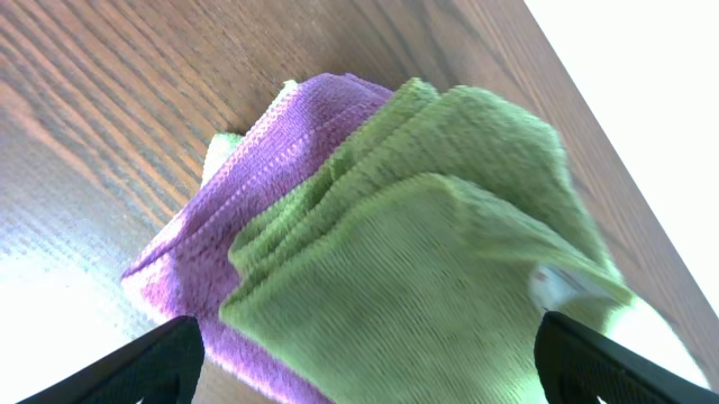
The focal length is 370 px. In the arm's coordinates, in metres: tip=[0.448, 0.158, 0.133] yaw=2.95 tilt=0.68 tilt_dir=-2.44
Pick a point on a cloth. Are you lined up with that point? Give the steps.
Cloth: pixel (380, 299)
Where the gripper would land if it went straight down: (317, 306)
Offset right in the image ~ 0.020 m
Offset up in the image ~ 0.002 m
Image right, in the arm's axes = (cos(yaw), sin(yaw)) = (cos(2.95), sin(2.95)) = (-0.982, 0.190)
Image up, in the arm's axes = (-sin(yaw), cos(yaw)) = (-0.190, -0.982)
Move = offset right * image right + offset up * image up = 0.020 * (-0.982, 0.190) + 0.002 * (-0.190, -0.982) = (-0.020, 0.002) m
New position = tip + move = (0.448, 0.158) + (-0.020, 0.002) = (0.428, 0.160) m
Length of the move = sqrt((-0.020)**2 + 0.002**2) = 0.02010 m
Lined up (within 0.02 m)? 0.02010 >= 0.02, so no
